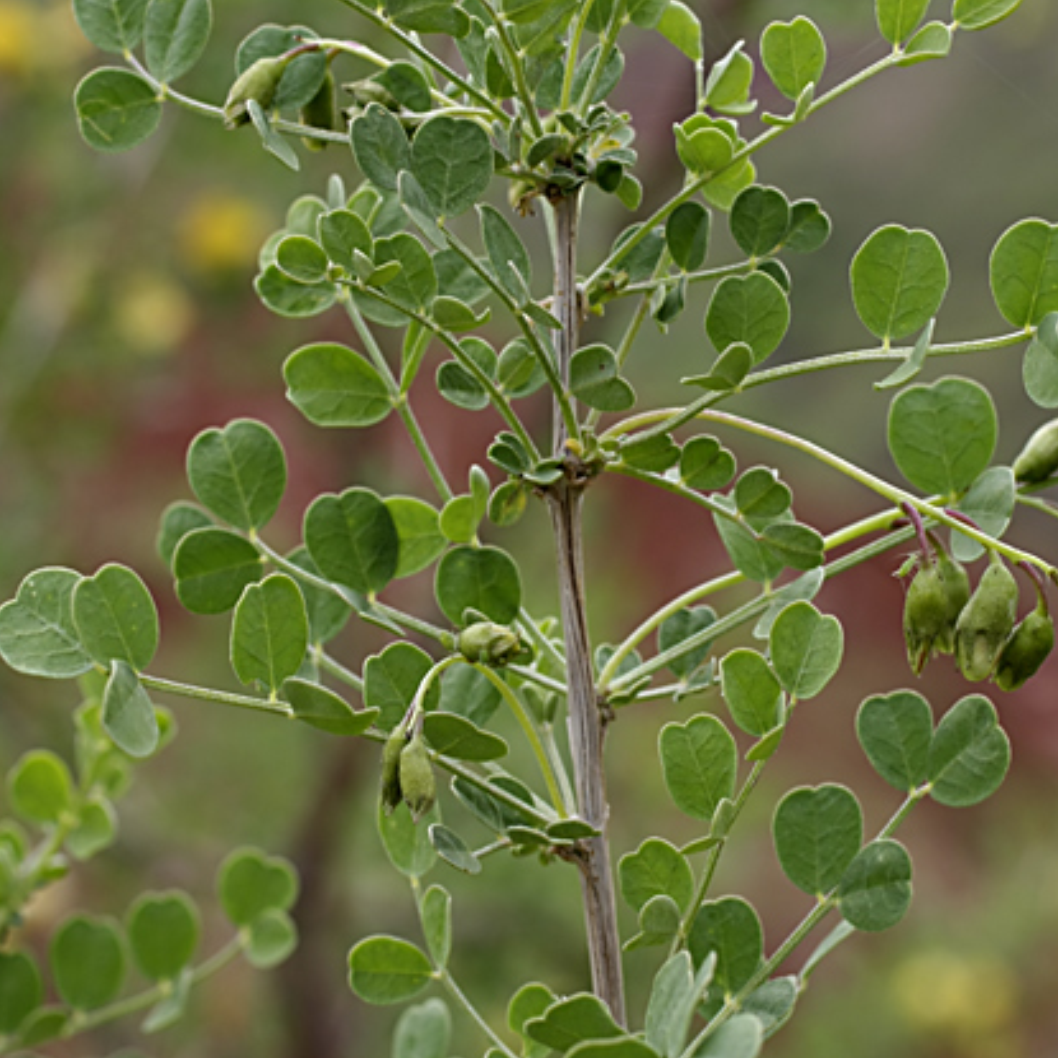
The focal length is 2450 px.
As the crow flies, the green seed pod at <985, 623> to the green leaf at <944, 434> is 1.0 inches.
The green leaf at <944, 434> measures 0.5 inches across.
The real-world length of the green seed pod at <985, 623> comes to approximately 0.6 inches.
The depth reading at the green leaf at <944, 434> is 12.0 inches.
